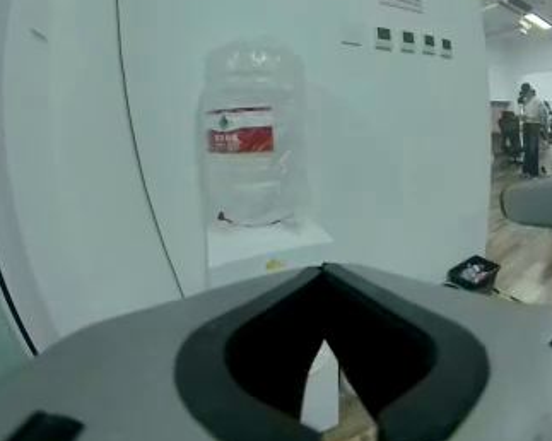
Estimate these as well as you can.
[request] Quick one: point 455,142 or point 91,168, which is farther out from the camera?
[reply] point 455,142
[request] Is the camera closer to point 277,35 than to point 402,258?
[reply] yes
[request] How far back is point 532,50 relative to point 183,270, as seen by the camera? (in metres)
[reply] 2.15
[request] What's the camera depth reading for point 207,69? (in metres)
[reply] 0.52
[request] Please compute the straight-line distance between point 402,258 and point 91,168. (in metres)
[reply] 1.22
